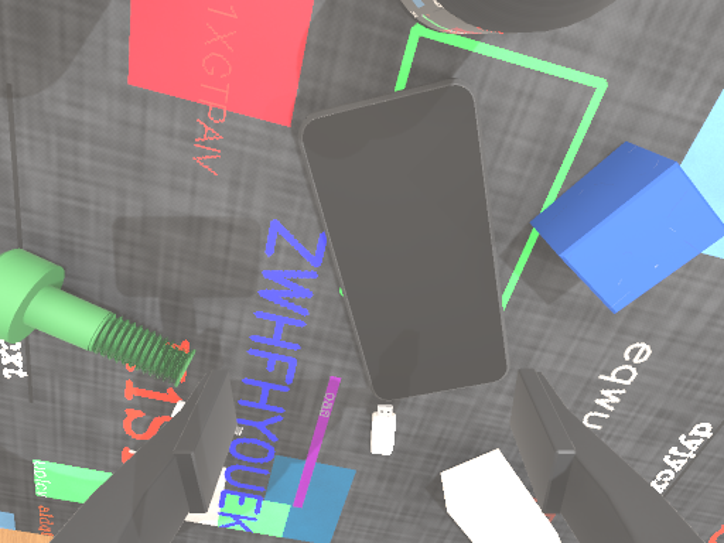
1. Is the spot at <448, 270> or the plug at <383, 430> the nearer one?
The spot at <448, 270> is nearer.
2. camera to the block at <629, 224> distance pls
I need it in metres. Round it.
The block at <629, 224> sits about 0.17 metres away.
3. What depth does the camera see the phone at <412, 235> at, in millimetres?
206 millimetres or so.
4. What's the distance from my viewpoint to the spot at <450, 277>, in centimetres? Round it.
It's 21 centimetres away.
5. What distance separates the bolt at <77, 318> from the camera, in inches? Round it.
The bolt at <77, 318> sits about 8 inches away.
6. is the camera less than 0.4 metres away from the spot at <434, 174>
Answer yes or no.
yes
